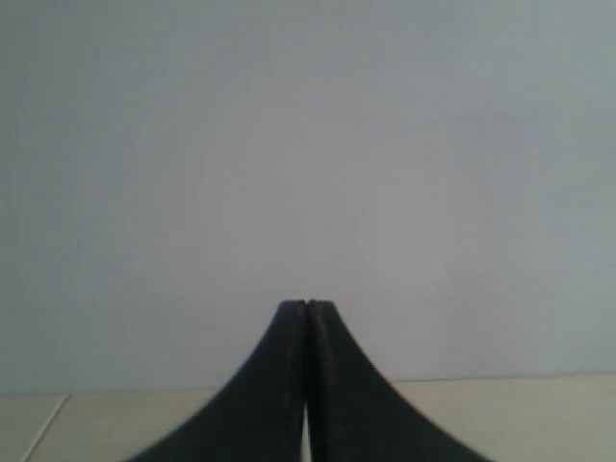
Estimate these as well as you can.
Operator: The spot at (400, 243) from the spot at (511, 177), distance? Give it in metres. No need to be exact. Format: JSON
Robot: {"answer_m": 0.15}
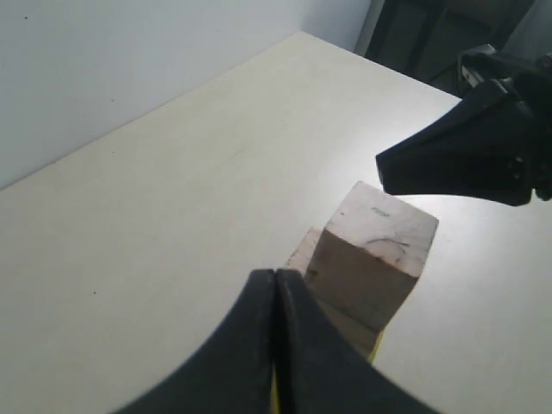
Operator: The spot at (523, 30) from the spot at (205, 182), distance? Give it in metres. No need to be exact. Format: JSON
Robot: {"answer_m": 1.93}
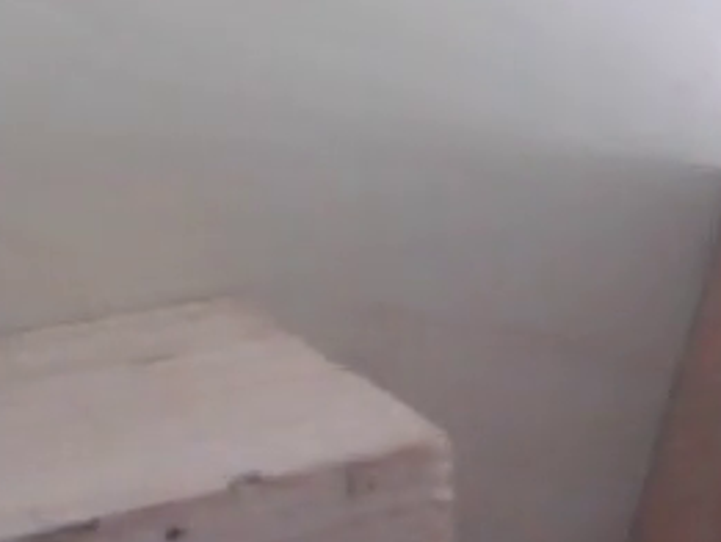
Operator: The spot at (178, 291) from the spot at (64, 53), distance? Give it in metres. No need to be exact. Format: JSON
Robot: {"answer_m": 0.03}
